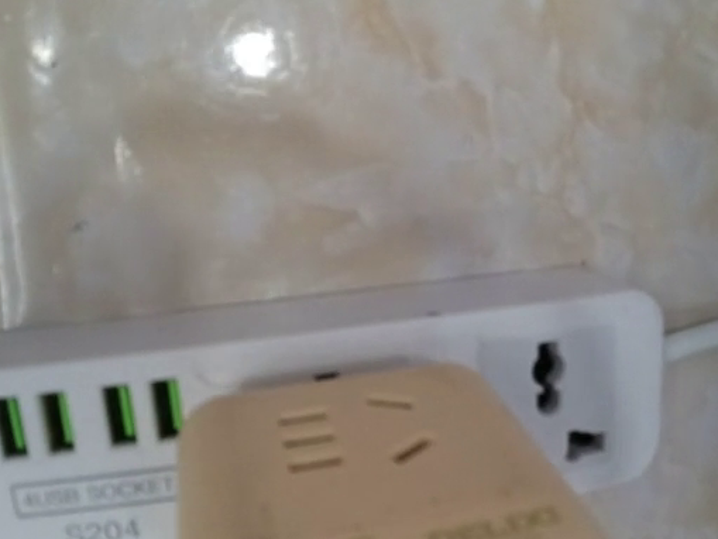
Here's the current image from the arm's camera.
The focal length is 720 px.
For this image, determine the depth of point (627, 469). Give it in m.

0.164

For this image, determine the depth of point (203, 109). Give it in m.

0.160

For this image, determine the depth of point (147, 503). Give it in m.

0.139

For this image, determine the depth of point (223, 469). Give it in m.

0.100

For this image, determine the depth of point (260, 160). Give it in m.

0.165

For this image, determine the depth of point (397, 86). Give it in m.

0.169

